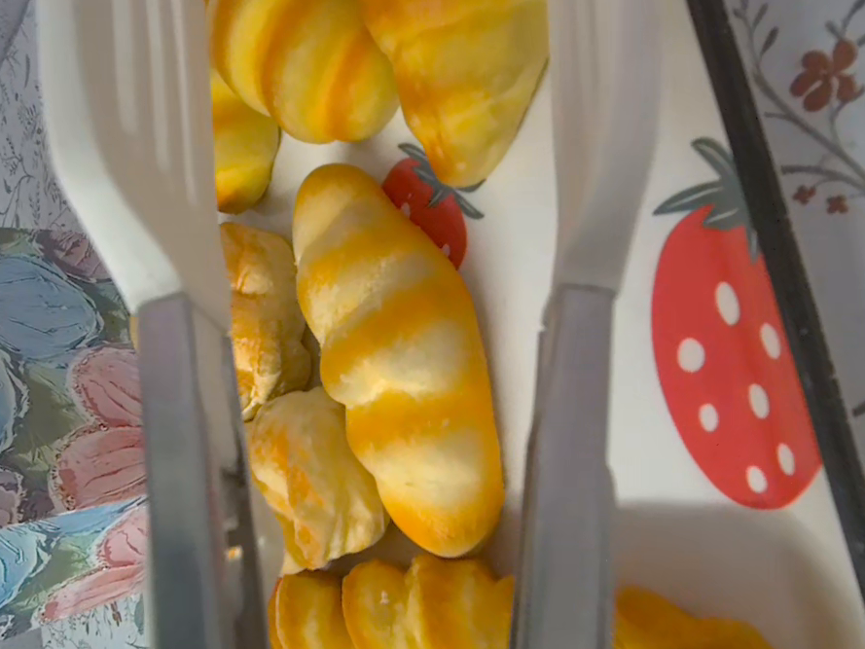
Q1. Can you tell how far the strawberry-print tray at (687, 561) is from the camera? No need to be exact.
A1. 17 centimetres

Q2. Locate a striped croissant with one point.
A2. (398, 359)

